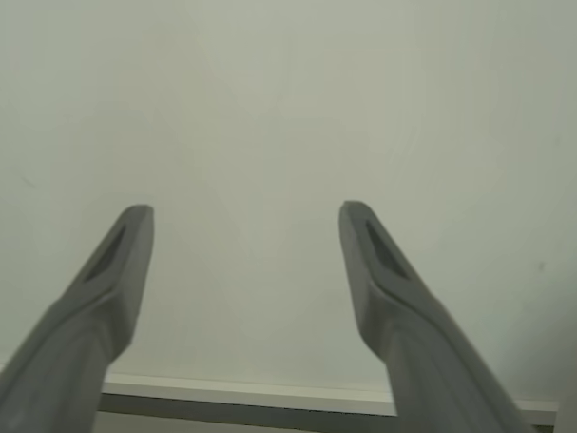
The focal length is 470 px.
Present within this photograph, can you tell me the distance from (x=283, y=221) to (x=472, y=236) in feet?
0.603

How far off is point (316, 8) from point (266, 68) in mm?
65

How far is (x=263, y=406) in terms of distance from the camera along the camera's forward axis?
58.6 cm

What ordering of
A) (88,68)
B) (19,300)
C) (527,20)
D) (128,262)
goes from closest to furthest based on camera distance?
(128,262)
(527,20)
(88,68)
(19,300)

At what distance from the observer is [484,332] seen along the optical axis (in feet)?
1.637

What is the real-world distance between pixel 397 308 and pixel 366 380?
50.4cm

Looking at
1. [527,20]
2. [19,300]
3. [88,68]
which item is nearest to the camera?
[527,20]

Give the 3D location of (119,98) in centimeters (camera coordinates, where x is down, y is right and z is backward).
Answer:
(-11.7, -16.6, -44.5)

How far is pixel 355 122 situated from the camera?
422mm

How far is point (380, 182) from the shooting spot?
44.3 cm

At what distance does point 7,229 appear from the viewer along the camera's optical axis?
0.537m

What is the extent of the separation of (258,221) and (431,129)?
19.0cm

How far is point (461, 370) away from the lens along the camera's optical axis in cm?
7.3

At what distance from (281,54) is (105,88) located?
17.9 centimetres

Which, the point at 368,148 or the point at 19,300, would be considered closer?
the point at 368,148

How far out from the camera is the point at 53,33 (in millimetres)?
427

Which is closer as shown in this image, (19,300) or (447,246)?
(447,246)

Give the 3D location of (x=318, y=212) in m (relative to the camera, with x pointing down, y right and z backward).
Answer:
(-0.004, 0.031, -0.467)

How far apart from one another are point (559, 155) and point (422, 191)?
0.385 feet

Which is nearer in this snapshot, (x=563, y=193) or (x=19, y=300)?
(x=563, y=193)

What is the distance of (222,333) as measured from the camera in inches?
21.87

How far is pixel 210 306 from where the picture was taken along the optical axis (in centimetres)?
54.0

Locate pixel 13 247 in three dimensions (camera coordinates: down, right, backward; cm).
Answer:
(3.8, -33.5, -54.7)
